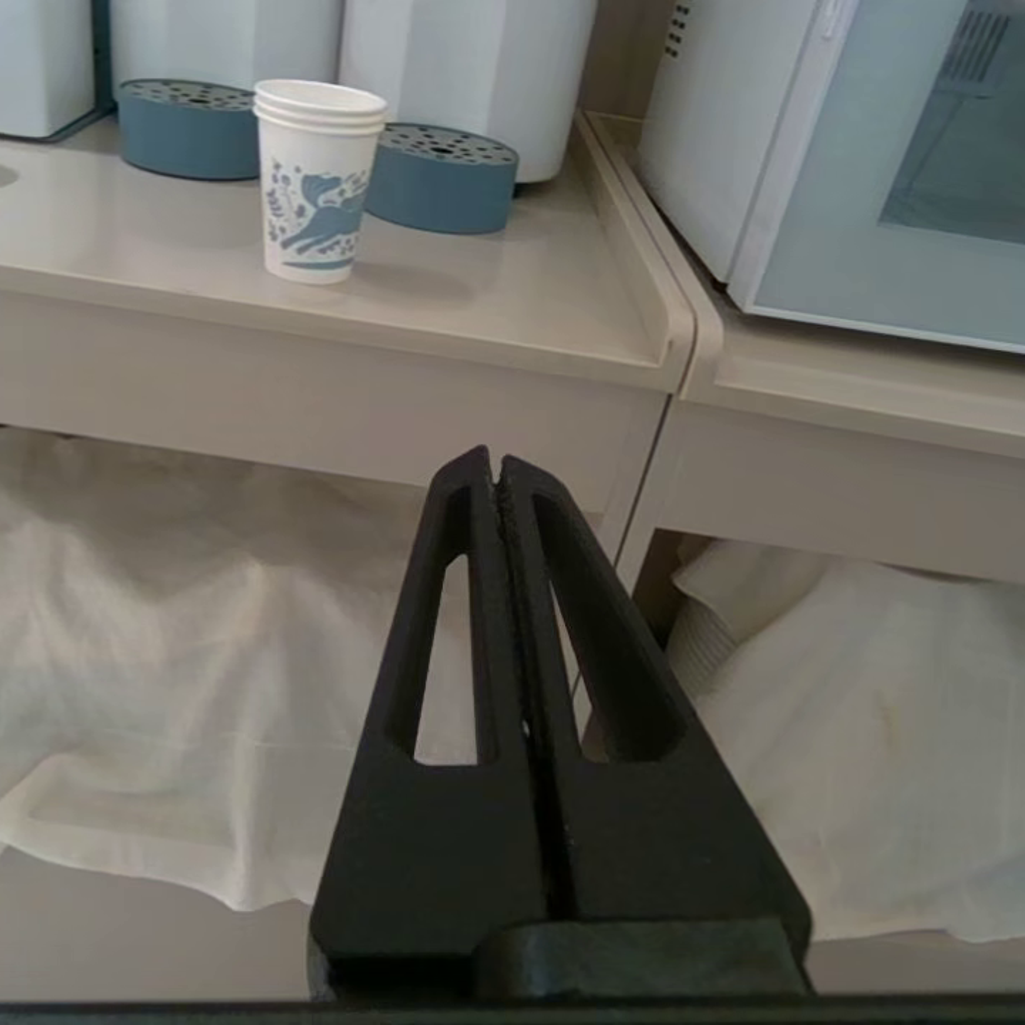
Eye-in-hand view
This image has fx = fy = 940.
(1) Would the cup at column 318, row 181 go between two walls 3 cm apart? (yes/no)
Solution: no
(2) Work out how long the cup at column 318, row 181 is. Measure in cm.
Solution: The estimate for the length of the cup at column 318, row 181 is 11.4 cm.
